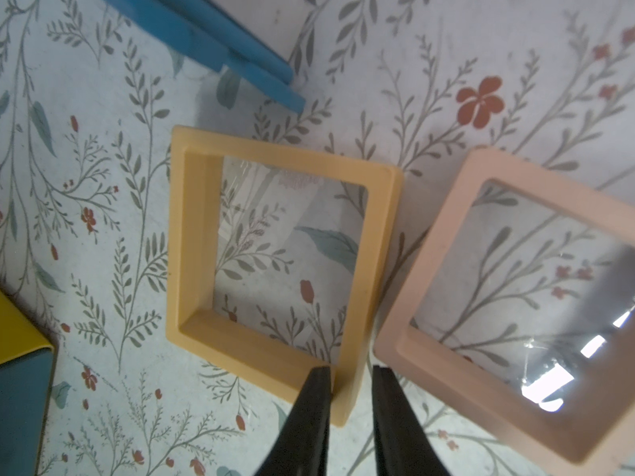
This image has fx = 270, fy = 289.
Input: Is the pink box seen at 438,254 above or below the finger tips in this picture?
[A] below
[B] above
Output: B
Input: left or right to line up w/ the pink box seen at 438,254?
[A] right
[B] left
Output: A
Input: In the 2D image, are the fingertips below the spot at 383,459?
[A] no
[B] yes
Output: A
